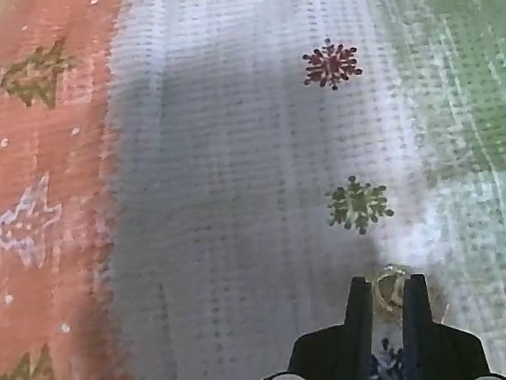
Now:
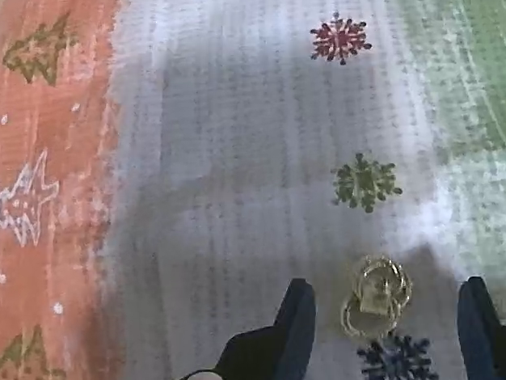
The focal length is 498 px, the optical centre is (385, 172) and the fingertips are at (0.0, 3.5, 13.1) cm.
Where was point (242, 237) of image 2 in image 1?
[242, 259]
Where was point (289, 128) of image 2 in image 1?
[284, 154]
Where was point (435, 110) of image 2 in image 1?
[423, 134]
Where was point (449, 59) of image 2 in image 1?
[436, 84]
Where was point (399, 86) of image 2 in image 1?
[389, 111]
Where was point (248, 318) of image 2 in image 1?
[250, 336]
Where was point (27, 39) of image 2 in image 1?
[25, 62]
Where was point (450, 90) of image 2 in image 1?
[437, 114]
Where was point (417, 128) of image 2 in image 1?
[406, 151]
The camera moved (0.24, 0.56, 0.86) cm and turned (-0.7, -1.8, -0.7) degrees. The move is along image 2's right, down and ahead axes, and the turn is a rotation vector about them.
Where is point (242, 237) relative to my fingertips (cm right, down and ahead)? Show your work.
Match in image 1: (242, 259)
Lens distortion: too large to triangulate
Depth ≈ 15.0 cm
Right of the camera = (x − centre x) × depth / focal length = (242 − 385) × 15.0 / 498 = -4.3 cm
Down from the camera = (y − centre y) × depth / focal length = (237 − 172) × 15.0 / 498 = 2.0 cm
Offset = (right, down, depth) − fingertips = (-4.3, 2.0, 15.0) − (0.0, 3.5, 13.1) = (-4.3, -1.5, 1.9) cm
Between the fingers? no
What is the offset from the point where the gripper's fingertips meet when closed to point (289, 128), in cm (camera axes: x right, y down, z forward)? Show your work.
Match in image 1: (284, 154)
Lens distortion: small
With the camera's turn undone = (284, 154) rotated by (0.7, 1.8, 0.7) degrees = (300, 147)
Disparity in y = 147 − 128 = 19 px
Pixels from centre = 147 − 172 = -25 px
Depth = (focal length × move down − pixels from centre × move ahead) / disparity = (498 × 0.56 − (-25) × 0.86) / 19 = (278.88 − (-21.5)) / 19 = 300.38 / 19 = 15.8 cm
Right of the camera = (x − centre x) × depth / focal length = (289 − 385) × 15.8 / 498 = -3.0 cm
Down from the camera = (y − centre y) × depth / focal length = (128 − 172) × 15.8 / 498 = -1.4 cm
Offset = (right, down, depth) − fingertips = (-3.0, -1.4, 15.8) − (0.0, 3.5, 13.1) = (-3.0, -4.9, 2.7) cm
Between the fingers? no
